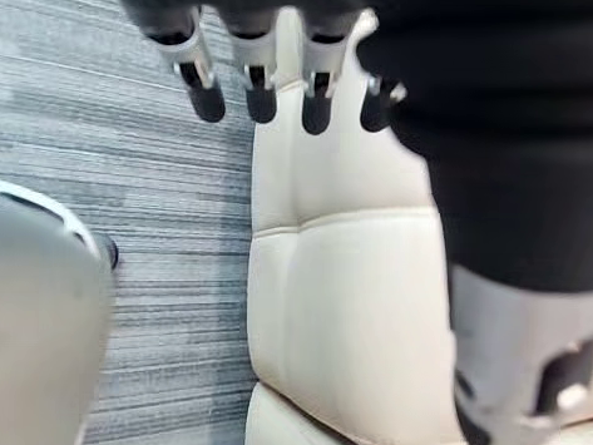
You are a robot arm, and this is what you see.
Taking 830 millimetres as the threshold, is the point at <341, 295> beyond it from the camera? Return a boolean.

False

How far does the camera sit from the point at <439, 433>, in mm? Leave out the unit.

297

distance from camera to the point at <157, 18>, in mm? Leave out the unit.

89

How far is the point at <260, 39> from where the picture was taken, in mm? Leave out the unit.

127

does the point at <485, 305> sit further than 80 millimetres away from the lens
Return a boolean.

False

